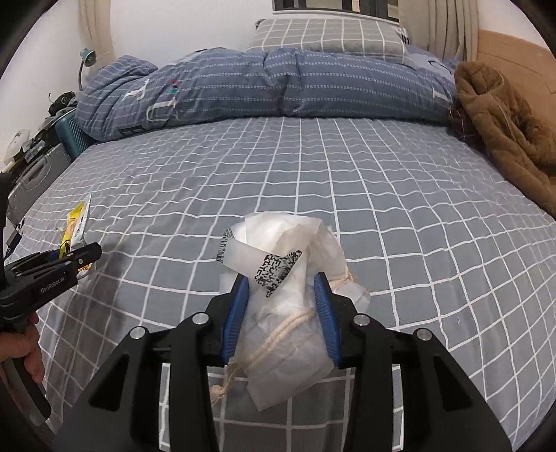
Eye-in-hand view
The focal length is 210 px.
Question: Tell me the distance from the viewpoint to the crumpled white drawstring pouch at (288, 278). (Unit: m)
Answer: 0.103

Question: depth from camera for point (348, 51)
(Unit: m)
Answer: 0.514

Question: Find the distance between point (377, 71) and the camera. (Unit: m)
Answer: 0.464

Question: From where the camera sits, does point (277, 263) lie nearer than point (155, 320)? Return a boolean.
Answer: true

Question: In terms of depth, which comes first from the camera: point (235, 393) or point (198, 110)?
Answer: point (235, 393)

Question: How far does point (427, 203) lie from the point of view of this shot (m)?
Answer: 0.258

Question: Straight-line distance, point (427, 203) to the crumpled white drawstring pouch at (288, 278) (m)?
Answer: 0.265

